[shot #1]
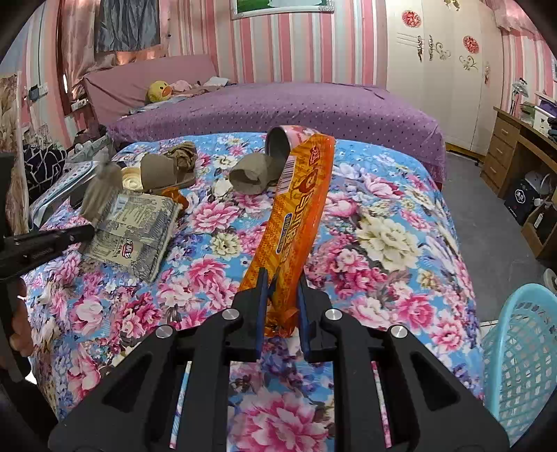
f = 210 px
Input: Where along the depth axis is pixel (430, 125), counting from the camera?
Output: From where the picture was taken, pixel (430, 125) is about 713 millimeters away.
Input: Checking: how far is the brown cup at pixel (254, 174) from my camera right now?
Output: Looking through the camera, the brown cup at pixel (254, 174) is about 252 millimeters away.
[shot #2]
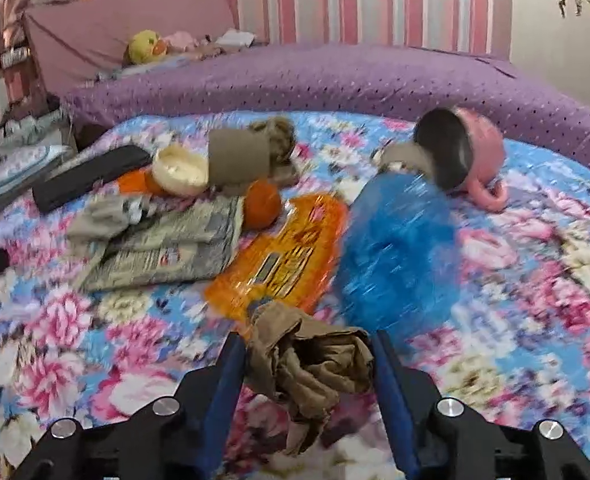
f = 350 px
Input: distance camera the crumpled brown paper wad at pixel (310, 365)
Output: The range from the camera to the crumpled brown paper wad at pixel (310, 365) is 111 millimeters.
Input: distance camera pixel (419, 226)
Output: In this image, the depth of pixel (419, 226) is roughly 161 millimeters.
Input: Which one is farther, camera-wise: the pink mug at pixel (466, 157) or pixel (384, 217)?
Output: Measured from the camera, the farther of the pink mug at pixel (466, 157) and pixel (384, 217) is the pink mug at pixel (466, 157).
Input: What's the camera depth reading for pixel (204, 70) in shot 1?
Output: The camera is separated from pixel (204, 70) in shot 1 by 2231 millimeters.
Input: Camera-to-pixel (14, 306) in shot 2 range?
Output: The depth at pixel (14, 306) in shot 2 is 201 millimeters.
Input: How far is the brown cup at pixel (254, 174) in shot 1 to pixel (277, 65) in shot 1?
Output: The distance of the brown cup at pixel (254, 174) in shot 1 from pixel (277, 65) in shot 1 is about 2848 millimeters.
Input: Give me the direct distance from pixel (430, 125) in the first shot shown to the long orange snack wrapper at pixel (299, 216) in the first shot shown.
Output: The 3D distance between pixel (430, 125) in the first shot shown and the long orange snack wrapper at pixel (299, 216) in the first shot shown comes to 1000 millimeters.
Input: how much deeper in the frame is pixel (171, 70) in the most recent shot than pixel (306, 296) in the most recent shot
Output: From the viewpoint, pixel (171, 70) in the most recent shot is farther than pixel (306, 296) in the most recent shot by approximately 1251 millimeters.
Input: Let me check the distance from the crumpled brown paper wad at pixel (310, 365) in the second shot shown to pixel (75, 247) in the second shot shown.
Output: The actual distance between the crumpled brown paper wad at pixel (310, 365) in the second shot shown and pixel (75, 247) in the second shot shown is close to 251 millimeters.
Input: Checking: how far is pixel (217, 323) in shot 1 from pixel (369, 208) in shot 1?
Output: A string stretched from pixel (217, 323) in shot 1 to pixel (369, 208) in shot 1 would measure 209 millimeters.
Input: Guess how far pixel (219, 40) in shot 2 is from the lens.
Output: The z-distance from the camera to pixel (219, 40) in shot 2 is 2463 millimeters.
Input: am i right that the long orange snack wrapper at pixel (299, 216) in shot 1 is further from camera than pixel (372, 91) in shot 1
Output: No
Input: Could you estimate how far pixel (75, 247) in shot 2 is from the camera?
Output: Looking through the camera, pixel (75, 247) in shot 2 is about 263 millimeters away.
